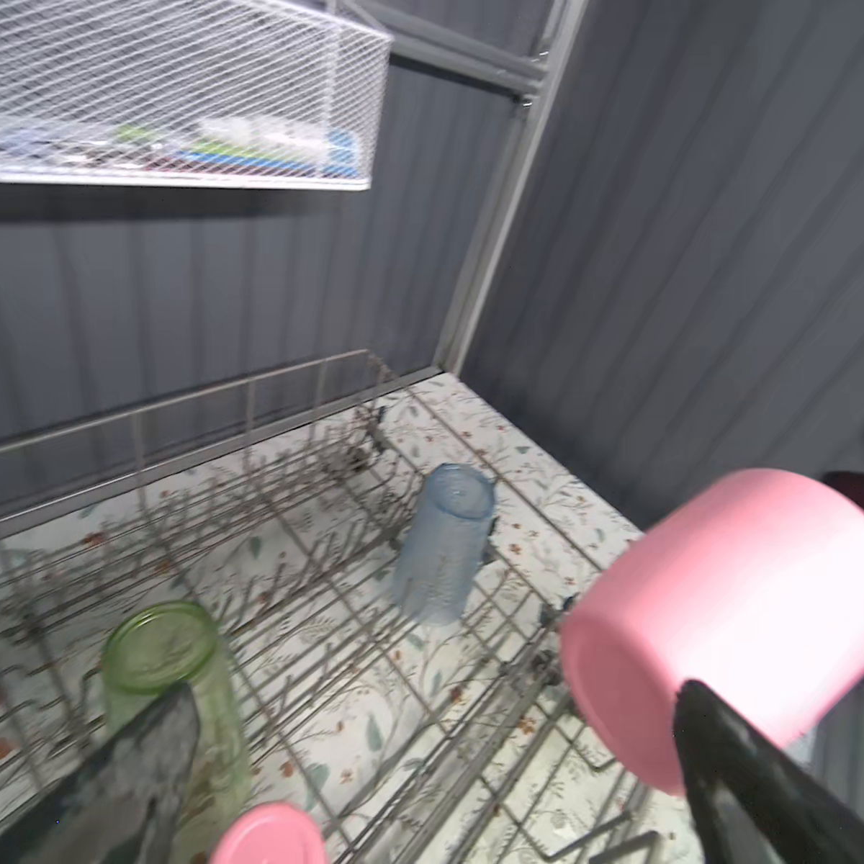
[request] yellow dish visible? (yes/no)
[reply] No
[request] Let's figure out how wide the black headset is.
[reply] I can't spot any black headset.
[request] how wide the grey-blue cup is?
[reply] 75 millimeters or so.
